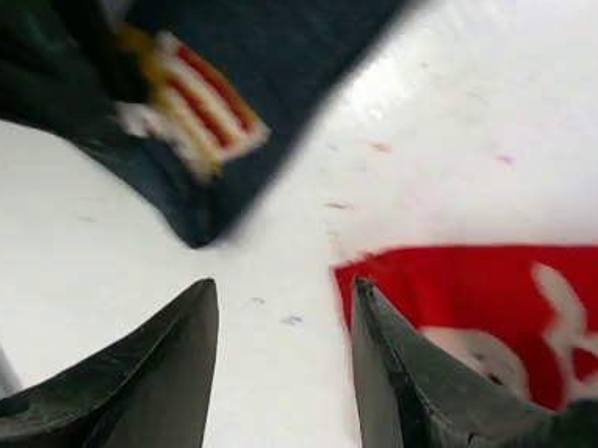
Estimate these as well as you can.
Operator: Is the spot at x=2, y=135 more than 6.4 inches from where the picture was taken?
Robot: yes
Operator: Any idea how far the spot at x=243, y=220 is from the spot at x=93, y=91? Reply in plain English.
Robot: The real-world distance between the spot at x=243, y=220 and the spot at x=93, y=91 is approximately 2.9 inches.
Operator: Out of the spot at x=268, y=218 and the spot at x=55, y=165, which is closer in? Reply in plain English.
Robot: Comparing the spot at x=268, y=218 and the spot at x=55, y=165, the smaller distance from the camera belongs to the spot at x=268, y=218.
